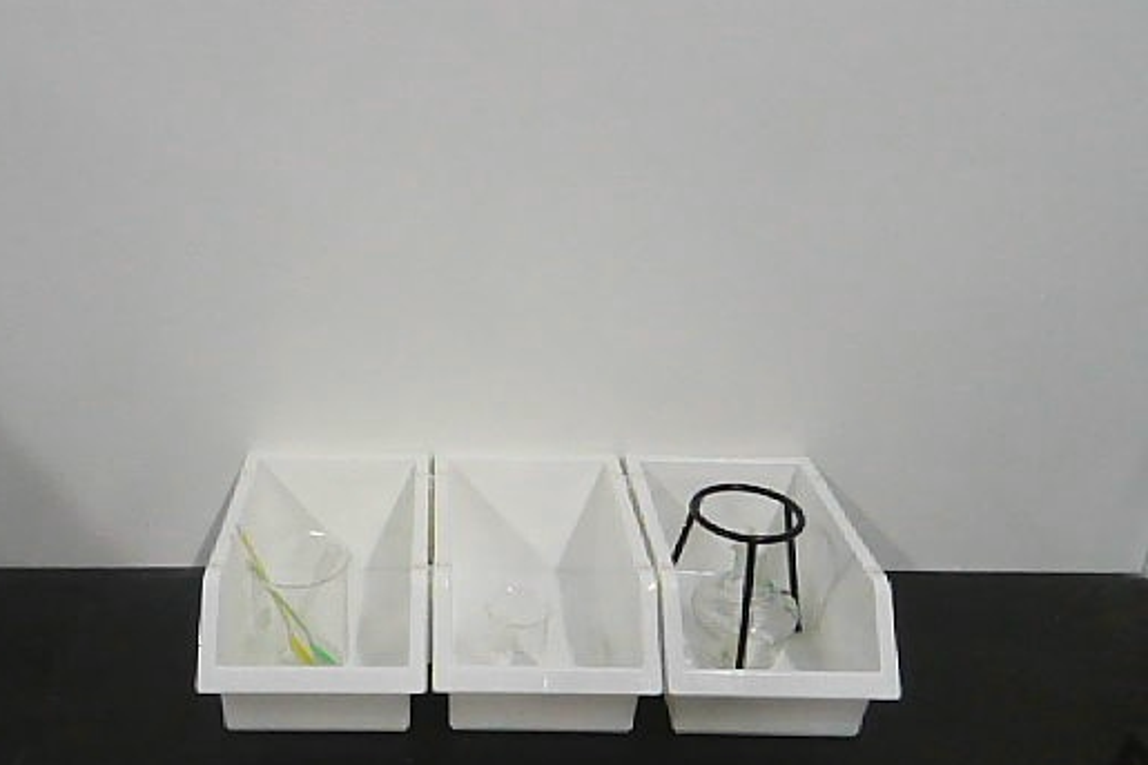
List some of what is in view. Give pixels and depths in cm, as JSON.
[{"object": "clear glass flask", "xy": [716, 630], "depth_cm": 84.4}, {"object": "black wire tripod stand", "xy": [738, 485], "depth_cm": 91.1}, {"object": "small clear glass beaker", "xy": [516, 627], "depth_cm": 87.3}]
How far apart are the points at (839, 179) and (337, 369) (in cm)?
41.5
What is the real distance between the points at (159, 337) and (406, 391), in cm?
20.3
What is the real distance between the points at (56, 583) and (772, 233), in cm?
66.6
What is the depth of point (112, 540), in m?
0.956
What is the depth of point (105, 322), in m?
0.872
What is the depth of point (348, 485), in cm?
92.0
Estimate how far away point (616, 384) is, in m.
0.891
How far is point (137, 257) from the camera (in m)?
0.849
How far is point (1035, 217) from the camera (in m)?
0.833
